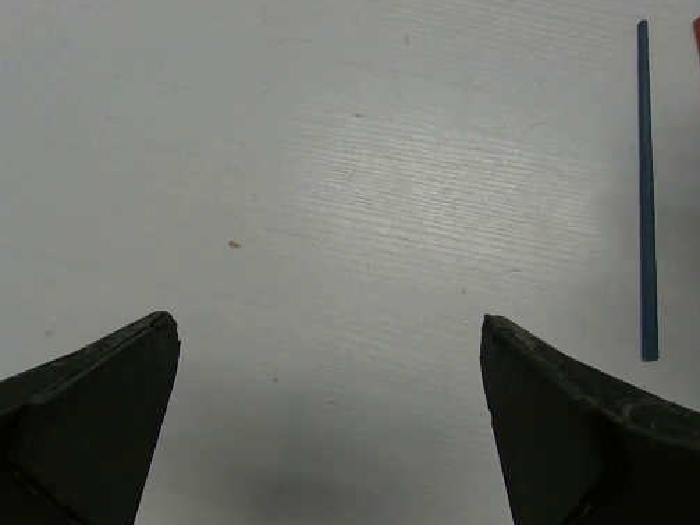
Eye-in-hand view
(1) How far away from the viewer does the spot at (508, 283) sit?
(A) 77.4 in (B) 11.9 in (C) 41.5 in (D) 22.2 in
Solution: (B)
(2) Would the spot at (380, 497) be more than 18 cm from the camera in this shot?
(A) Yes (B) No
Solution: (A)
